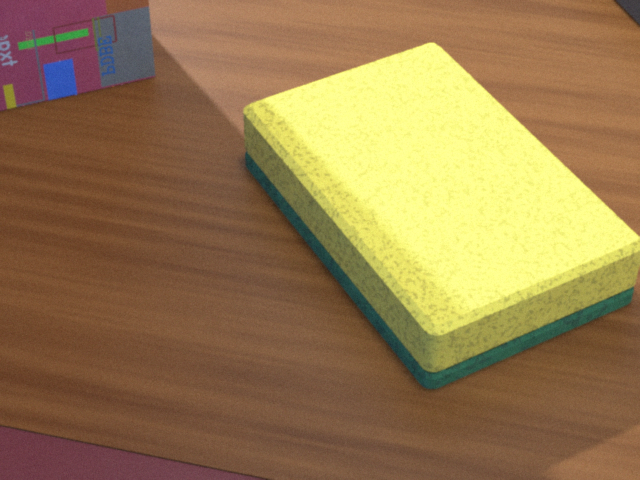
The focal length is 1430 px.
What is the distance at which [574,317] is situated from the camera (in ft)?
1.299

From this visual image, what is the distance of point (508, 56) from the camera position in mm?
493

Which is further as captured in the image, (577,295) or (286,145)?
(286,145)

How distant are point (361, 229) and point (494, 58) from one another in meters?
0.125

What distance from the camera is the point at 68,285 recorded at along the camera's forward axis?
1.348 ft

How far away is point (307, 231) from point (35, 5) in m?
0.114

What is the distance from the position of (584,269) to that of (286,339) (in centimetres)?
8.4

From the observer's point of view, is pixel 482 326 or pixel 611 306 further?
pixel 611 306

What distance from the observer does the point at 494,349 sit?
1.267 ft

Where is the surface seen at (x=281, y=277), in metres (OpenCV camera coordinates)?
(-0.011, 0.011, 0.414)

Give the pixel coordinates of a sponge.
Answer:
(439,212)

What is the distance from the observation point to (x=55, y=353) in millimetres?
392

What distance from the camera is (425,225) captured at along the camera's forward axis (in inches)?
15.54

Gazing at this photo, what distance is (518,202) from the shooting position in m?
0.402

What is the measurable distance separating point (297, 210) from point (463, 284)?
0.065m

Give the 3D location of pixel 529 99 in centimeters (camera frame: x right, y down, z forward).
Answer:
(7.0, -4.7, 47.5)

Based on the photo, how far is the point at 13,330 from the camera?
15.67 inches

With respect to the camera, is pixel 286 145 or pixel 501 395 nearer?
pixel 501 395
